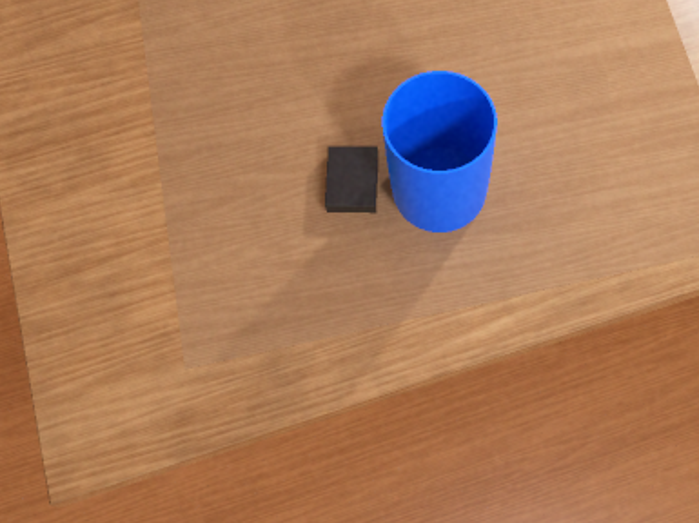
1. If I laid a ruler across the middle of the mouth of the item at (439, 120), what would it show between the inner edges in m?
0.09
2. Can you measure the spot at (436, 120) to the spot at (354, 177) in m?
0.10
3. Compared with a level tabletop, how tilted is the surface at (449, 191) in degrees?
90
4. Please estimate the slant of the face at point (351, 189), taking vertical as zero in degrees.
90
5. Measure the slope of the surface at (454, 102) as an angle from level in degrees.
90
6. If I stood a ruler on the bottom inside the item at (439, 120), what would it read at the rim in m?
0.15
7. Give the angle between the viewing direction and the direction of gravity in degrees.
19
